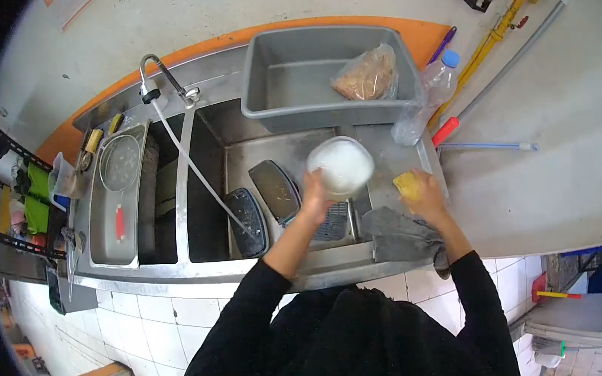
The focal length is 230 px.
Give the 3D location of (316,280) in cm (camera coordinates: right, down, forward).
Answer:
(3.2, 21.4, 49.9)

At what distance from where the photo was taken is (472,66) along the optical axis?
558 mm

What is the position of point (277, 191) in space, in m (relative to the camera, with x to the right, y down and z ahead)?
(-0.088, 0.012, 0.860)

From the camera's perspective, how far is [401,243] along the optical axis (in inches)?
19.78

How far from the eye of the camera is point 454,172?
0.97 metres

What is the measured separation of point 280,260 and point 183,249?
0.34m

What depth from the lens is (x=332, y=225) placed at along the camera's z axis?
0.84 meters

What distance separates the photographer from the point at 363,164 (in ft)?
1.65

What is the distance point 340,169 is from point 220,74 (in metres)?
0.56

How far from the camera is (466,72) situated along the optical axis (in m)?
0.59

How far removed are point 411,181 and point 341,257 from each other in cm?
26.1

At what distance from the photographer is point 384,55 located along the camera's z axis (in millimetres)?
584

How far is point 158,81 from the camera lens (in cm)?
64.4

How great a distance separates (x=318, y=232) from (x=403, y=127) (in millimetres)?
497

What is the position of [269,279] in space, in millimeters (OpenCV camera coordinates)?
(-62, 172, 406)

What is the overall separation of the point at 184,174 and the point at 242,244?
0.33 m

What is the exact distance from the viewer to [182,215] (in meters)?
0.58
